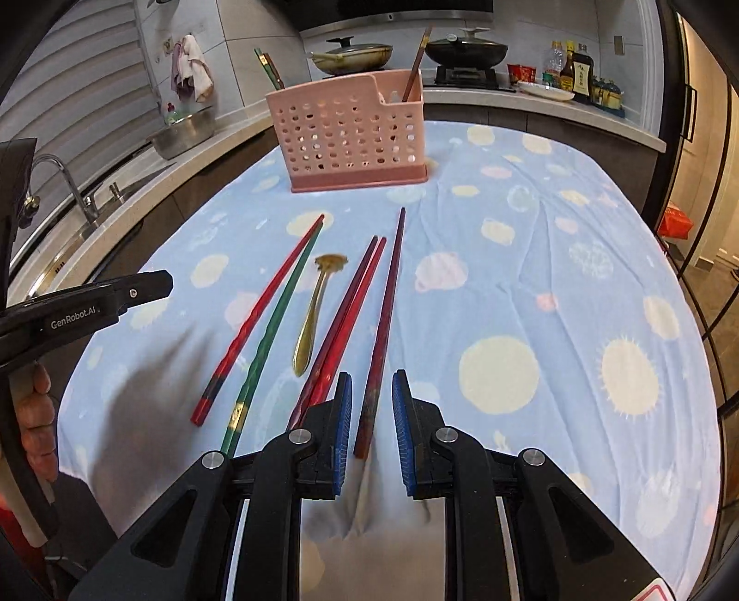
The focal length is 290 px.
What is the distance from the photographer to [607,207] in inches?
10.37

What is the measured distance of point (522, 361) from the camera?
160 mm

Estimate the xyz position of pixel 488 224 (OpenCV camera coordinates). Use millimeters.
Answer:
(115, -84, 255)

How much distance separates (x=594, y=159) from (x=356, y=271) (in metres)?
0.912

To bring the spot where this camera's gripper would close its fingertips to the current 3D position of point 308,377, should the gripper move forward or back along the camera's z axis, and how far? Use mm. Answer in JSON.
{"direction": "forward", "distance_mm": 45}

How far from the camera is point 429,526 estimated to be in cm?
10.8

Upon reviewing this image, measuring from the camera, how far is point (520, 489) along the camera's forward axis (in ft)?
0.194

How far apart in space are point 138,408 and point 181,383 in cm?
5.3

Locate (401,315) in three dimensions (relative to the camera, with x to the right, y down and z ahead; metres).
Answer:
(0.021, 0.003, 0.198)

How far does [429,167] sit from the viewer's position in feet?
1.187

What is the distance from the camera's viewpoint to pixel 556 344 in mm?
163

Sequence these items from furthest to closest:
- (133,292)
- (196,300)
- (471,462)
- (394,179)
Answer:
(394,179) > (196,300) > (133,292) > (471,462)

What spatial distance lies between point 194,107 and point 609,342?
135.1 cm

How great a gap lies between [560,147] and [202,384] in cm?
63.9

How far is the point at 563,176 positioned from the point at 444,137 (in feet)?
0.723

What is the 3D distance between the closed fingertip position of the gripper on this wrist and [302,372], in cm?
6.6

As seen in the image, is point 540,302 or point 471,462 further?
point 540,302

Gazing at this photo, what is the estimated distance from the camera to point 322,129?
28.5 cm

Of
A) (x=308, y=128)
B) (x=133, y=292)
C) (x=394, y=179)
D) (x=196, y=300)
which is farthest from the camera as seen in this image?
(x=394, y=179)

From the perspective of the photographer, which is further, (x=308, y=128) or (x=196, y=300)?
(x=308, y=128)

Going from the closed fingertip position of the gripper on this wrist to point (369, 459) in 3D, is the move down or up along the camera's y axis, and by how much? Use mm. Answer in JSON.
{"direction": "down", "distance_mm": 42}

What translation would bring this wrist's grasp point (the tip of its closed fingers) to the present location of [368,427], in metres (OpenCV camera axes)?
(-0.003, 0.027, 0.019)

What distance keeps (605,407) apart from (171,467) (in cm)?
28.6

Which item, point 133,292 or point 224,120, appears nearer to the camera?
point 133,292

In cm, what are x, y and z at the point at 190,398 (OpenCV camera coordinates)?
(-13.3, 6.4, 17.2)

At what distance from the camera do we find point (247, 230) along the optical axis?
311 millimetres

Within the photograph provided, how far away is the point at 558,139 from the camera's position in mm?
608
